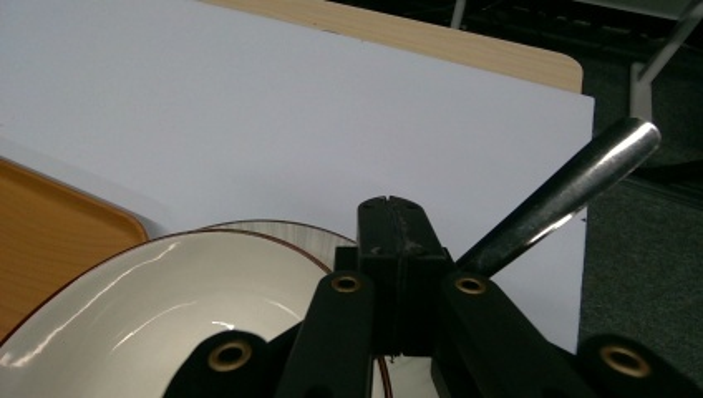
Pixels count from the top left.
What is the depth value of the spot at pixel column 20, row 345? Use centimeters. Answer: Depth: 10.7 centimeters.
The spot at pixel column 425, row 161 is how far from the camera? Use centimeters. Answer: It's roughly 24.6 centimeters from the lens.
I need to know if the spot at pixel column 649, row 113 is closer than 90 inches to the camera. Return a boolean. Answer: true
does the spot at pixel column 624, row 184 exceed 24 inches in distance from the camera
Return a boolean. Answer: true
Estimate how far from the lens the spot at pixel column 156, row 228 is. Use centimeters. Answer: 21.3 centimeters from the camera.
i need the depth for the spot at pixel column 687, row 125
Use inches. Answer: 52.2 inches, roughly.
